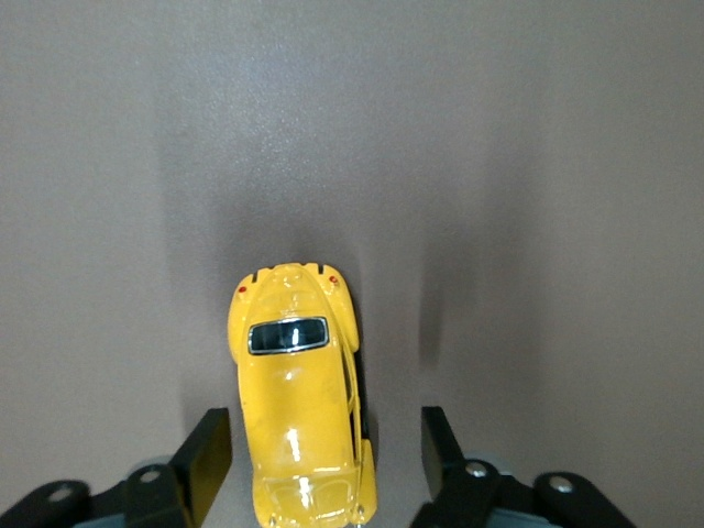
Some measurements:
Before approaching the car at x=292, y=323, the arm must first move 0.01 m to the left and 0.04 m up.
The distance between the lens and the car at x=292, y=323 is 0.15 m.
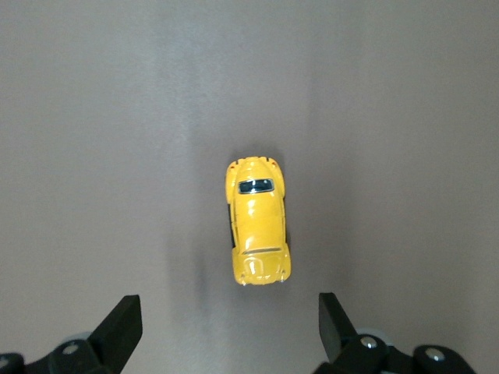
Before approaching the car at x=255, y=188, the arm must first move 0.01 m to the right and 0.05 m up.
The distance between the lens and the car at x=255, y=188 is 0.23 m.
